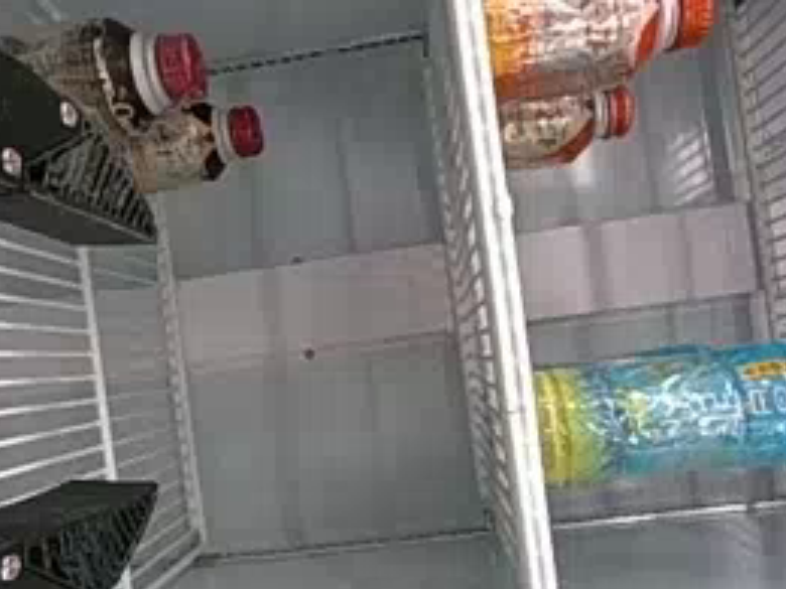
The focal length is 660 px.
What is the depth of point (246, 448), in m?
0.659
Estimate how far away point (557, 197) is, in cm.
63.2
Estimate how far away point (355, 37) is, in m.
0.594
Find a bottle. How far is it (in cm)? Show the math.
Pixel: (681, 409)
Edges: (723, 352), (735, 466)
Span in pixels = sqrt((735 - 723)^2 + (466 - 352)^2) = 115 px
Physical span: about 5.9 cm
Depth = focal length * physical span / span in pixels = 660 * 5.9 / 115 = 33.9 cm
